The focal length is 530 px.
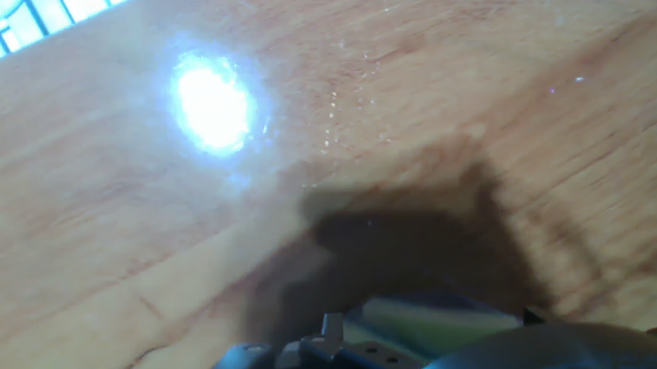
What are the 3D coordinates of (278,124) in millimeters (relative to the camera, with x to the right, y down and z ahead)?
(-35, -42, 382)

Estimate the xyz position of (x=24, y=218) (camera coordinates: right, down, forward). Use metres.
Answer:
(-0.203, 0.023, 0.363)

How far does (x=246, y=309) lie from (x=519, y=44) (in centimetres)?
28.2

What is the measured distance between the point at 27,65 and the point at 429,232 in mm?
299

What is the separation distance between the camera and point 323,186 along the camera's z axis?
390 millimetres

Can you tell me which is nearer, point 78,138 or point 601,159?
point 78,138

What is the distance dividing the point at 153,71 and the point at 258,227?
0.422 ft

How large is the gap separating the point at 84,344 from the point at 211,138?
0.548 feet

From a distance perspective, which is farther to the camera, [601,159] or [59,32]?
[601,159]

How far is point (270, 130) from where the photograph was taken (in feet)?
1.253

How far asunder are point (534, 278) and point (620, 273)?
0.075 meters

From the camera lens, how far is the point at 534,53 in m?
0.405

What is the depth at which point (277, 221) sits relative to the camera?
387mm

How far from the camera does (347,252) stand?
396 millimetres

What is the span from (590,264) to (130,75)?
0.373 meters

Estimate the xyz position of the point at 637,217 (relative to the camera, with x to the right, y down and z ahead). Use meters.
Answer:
(0.248, 0.026, 0.426)

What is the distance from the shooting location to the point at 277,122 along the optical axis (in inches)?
15.05

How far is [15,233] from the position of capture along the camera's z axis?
363 millimetres

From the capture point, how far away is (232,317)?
0.387 meters

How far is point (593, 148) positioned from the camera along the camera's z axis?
16.42 inches

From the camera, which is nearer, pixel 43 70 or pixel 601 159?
pixel 43 70
